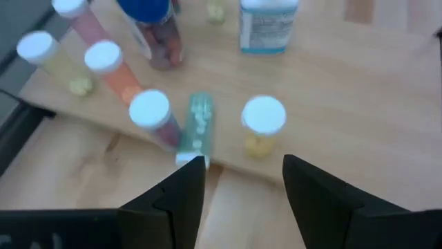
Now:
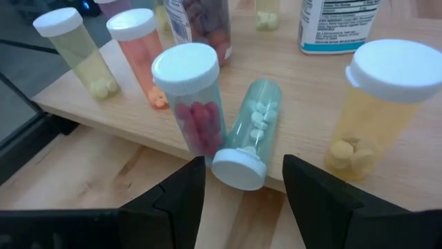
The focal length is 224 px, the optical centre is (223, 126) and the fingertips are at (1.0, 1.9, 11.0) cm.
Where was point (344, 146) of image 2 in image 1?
[252, 141]
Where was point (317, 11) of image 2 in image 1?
[248, 29]
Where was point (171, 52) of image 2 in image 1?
[139, 100]
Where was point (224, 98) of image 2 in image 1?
[180, 96]
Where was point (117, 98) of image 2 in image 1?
[94, 94]
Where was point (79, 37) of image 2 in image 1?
[58, 58]
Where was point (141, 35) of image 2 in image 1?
[113, 71]
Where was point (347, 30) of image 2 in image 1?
[271, 42]
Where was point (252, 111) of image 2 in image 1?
[195, 113]
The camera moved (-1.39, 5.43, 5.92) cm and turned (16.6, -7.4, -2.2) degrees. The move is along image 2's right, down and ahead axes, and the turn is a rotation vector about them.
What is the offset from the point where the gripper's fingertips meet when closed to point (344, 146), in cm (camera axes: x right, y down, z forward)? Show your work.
Same point in image 1: (252, 141)
Lens distortion: small
Corrected for the turn = (252, 141) rotated by (-16.6, 7.4, 2.2) degrees = (283, 213)
Parallax in y = 213 - 146 = 67 px
Pixels from centre = 213 - 126 = 87 px
Depth = (focal length * move down - pixels from centre * move ahead) / parallax = (224 * 5.43 - 87 * 5.92) / 67 = (1216.32 - 515.04) / 67 = 701.28 / 67 = 10.5 cm
Right of the camera = (x - centre x) * depth / focal length = (344 - 223) * 10.5 / 224 = 5.7 cm
Down from the camera = (y - centre y) * depth / focal length = (146 - 126) * 10.5 / 224 = 0.9 cm
Offset = (right, down, depth) - fingertips = (5.7, 0.9, 10.5) - (1.0, 1.9, 11.0) = (4.7, -1.0, -0.5) cm
Is that point where the fingertips would close? maybe
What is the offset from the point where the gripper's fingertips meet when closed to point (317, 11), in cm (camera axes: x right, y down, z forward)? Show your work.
Same point in image 1: (248, 29)
Lens distortion: small
Corrected for the turn = (248, 29) rotated by (-16.6, 7.4, 2.2) degrees = (277, 99)
Parallax in y = 99 - 11 = 88 px
Pixels from centre = 99 - 126 = -27 px
Depth = (focal length * move down - pixels from centre * move ahead) / parallax = (224 * 5.43 - (-27) * 5.92) / 88 = (1216.32 - (-159.84)) / 88 = 1376.16 / 88 = 15.6 cm
Right of the camera ~ 6.7 cm
Down from the camera ~ -8.1 cm
Offset = (right, down, depth) - fingertips = (6.7, -8.1, 15.6) - (1.0, 1.9, 11.0) = (5.7, -10.0, 4.6) cm
Is that point where the fingertips would close? no
